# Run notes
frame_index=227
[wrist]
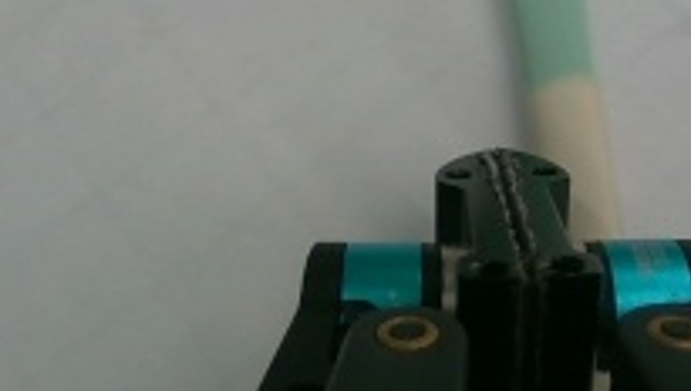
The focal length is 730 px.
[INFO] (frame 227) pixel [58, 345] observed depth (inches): 4.6
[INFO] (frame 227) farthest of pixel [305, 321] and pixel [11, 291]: pixel [11, 291]
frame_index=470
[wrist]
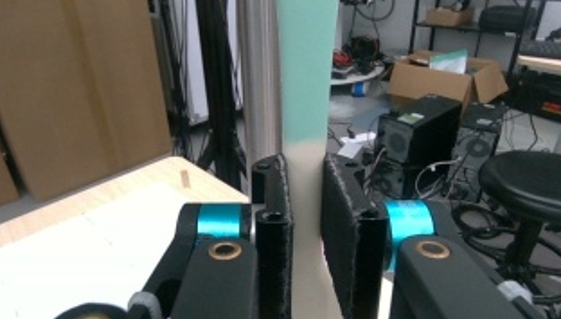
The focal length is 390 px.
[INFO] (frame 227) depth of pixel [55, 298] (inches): 4.7
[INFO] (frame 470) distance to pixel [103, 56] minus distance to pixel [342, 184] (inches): 65.4
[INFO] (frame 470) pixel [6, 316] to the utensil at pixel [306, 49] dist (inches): 18.8
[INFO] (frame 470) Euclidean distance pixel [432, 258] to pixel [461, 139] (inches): 63.9
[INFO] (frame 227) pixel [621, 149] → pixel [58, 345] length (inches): 3.6
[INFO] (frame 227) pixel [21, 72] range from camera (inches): 5.3
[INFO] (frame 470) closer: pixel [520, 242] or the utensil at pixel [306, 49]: utensil at pixel [306, 49]
